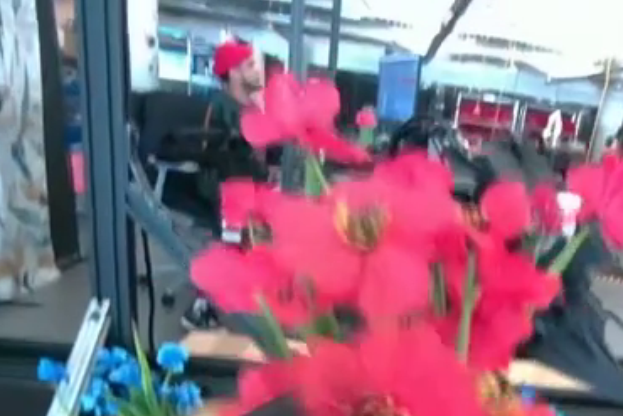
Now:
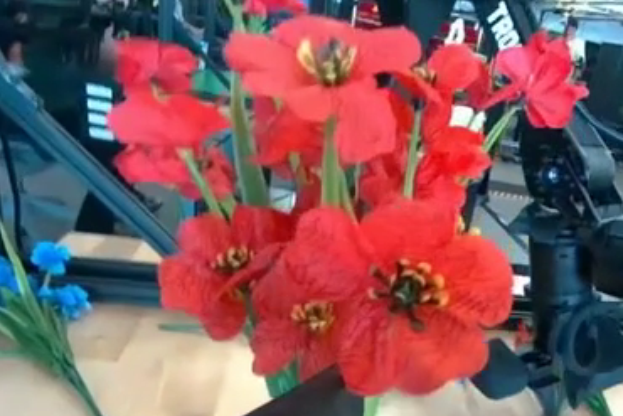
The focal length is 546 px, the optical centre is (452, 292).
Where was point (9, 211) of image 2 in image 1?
[144, 315]
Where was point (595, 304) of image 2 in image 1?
out of view
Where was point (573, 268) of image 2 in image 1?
out of view
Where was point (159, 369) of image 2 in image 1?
out of view
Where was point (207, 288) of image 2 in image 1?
out of view
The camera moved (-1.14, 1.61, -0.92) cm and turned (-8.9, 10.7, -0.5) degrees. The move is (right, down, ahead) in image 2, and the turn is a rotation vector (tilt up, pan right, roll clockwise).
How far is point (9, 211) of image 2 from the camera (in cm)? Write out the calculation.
In image 1: (144, 315)
Lens distortion: too large to triangulate
Depth: about 57.4 cm
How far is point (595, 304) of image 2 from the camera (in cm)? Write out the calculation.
In image 1: out of view, so can't triangulate
Depth: about 47.7 cm
